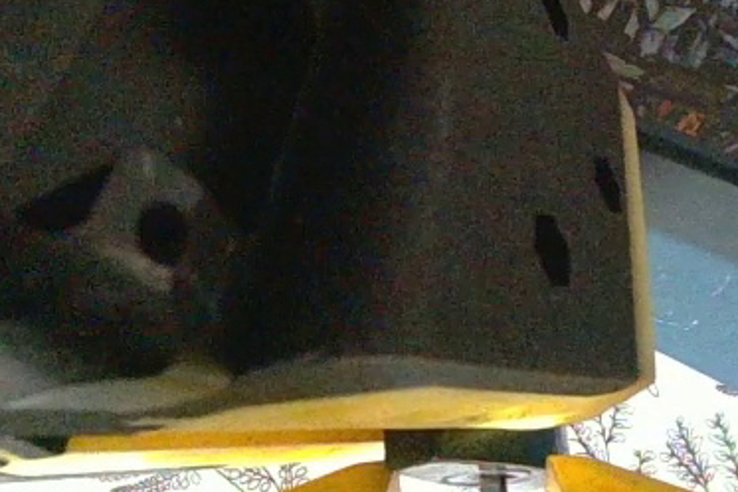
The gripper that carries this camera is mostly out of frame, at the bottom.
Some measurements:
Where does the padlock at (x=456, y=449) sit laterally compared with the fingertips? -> left by 2 mm
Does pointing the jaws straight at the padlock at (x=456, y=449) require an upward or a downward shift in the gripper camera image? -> up
